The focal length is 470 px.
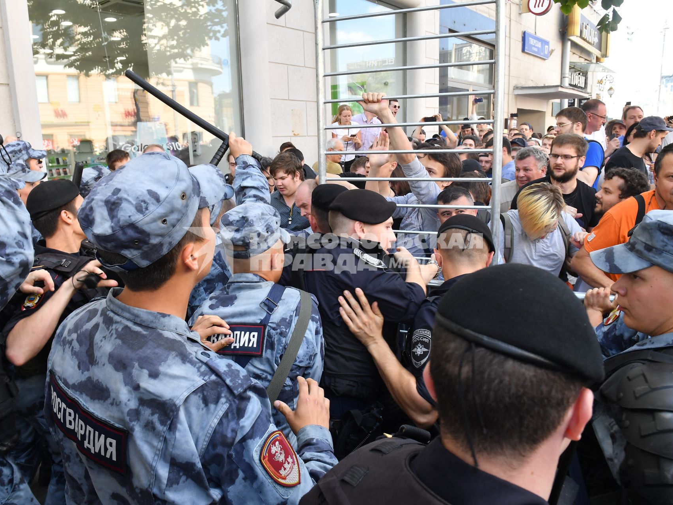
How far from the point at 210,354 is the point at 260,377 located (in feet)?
2.37

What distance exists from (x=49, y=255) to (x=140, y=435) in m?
1.35

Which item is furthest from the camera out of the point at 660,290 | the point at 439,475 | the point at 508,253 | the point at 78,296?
the point at 508,253

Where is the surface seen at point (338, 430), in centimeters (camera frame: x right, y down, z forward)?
(1, 82, 218)

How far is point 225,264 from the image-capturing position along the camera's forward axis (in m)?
2.57

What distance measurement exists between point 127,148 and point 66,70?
3.06 ft

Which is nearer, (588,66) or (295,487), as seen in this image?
(295,487)

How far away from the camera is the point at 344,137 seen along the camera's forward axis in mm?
6302

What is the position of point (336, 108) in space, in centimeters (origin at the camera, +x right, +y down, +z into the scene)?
(-1, -262, 856)

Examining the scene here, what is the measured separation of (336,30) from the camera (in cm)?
813

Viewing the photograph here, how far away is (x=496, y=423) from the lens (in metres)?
0.81

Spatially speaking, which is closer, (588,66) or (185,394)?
(185,394)

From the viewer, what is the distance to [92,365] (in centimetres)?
117

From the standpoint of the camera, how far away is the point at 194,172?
1.45m

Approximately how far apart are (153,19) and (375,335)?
5056mm

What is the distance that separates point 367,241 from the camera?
2.36 metres

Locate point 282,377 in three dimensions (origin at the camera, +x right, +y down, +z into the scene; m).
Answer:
(-0.21, 0.48, 1.82)

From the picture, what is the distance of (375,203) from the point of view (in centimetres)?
242

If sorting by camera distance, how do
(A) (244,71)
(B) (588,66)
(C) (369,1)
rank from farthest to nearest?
(B) (588,66) > (C) (369,1) > (A) (244,71)

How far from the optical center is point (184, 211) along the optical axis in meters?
1.21

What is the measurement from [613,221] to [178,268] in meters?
2.72

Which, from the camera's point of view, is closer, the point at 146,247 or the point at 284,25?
the point at 146,247

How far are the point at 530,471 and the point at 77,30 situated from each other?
5577mm
